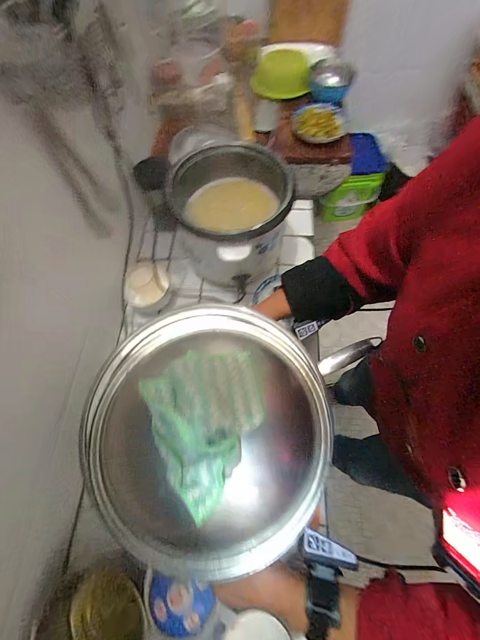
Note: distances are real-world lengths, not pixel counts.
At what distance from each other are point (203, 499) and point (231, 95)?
1.147 metres

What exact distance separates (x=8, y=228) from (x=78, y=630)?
693 millimetres

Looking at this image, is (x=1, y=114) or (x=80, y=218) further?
(x=80, y=218)

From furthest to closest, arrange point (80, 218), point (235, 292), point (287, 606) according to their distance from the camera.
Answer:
point (235, 292), point (80, 218), point (287, 606)

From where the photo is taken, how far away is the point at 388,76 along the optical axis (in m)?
1.359

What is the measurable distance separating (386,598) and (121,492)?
1.066ft

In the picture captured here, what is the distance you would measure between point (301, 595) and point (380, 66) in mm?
1865

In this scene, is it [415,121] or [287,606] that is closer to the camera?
[287,606]

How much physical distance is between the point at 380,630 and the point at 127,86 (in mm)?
1144

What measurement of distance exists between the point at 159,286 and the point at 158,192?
0.840 ft

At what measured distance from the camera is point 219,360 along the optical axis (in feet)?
1.218

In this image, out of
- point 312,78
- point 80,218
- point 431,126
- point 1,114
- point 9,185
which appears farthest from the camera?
point 431,126

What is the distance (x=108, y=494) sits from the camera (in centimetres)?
35.8

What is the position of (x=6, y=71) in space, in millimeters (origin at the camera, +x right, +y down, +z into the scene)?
(-287, -306, 348)

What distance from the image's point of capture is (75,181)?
1.658 ft

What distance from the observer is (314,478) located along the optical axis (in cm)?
35.7

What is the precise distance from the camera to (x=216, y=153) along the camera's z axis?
0.656 metres

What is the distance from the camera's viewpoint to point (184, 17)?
2.640ft

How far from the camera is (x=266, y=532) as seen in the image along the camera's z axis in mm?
335

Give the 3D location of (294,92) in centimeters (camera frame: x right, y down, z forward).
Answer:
(19.0, -79.0, 98.1)

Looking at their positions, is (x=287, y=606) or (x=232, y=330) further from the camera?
(x=232, y=330)

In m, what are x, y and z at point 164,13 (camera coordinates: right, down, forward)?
(-0.208, -0.839, 0.774)

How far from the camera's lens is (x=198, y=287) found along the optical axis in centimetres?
76.8
